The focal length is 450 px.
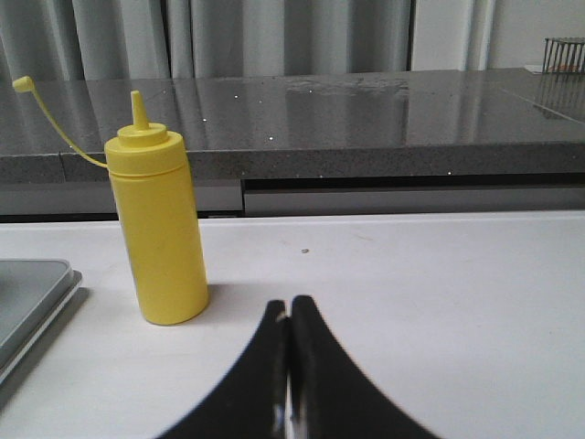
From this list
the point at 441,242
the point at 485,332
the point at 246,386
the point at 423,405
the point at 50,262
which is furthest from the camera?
the point at 441,242

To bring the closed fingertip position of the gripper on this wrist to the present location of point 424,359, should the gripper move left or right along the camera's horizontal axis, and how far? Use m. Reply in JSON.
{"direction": "right", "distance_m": 0.103}

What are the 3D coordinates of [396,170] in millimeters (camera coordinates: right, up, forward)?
(132, 48, 560)

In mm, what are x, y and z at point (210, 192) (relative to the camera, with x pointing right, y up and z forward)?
(-106, 22, 602)

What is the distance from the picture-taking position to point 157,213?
353 millimetres

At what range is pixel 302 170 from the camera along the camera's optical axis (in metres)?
0.566

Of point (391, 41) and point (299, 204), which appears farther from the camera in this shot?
point (391, 41)

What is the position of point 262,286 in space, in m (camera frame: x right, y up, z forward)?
(-0.027, -0.078, 0.454)

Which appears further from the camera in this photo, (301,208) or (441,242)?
(301,208)

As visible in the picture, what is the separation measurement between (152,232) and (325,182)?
0.295m

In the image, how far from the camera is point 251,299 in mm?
435

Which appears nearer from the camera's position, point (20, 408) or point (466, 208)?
point (20, 408)

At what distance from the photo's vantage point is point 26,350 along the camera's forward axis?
1.166 ft

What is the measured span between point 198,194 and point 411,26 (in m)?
0.755

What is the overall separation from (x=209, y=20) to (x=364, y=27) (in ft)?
1.217

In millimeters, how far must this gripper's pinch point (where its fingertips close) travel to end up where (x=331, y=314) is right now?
303

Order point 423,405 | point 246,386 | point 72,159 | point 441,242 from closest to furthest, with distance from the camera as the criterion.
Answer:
point 246,386, point 423,405, point 441,242, point 72,159

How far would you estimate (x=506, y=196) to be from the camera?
1.916ft

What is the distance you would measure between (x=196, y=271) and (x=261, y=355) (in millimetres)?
325

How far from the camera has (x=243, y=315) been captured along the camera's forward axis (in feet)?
1.355

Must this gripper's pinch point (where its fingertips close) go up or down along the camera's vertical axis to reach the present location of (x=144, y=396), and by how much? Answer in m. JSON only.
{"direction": "down", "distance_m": 0.106}

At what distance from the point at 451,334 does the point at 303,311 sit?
31.7 cm

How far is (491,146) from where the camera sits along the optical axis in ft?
1.780

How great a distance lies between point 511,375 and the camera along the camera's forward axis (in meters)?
0.337

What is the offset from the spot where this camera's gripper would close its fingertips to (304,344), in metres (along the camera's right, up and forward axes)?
(0.000, 0.006, -0.028)

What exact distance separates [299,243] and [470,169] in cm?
22.9

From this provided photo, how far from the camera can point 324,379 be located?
7.6 cm
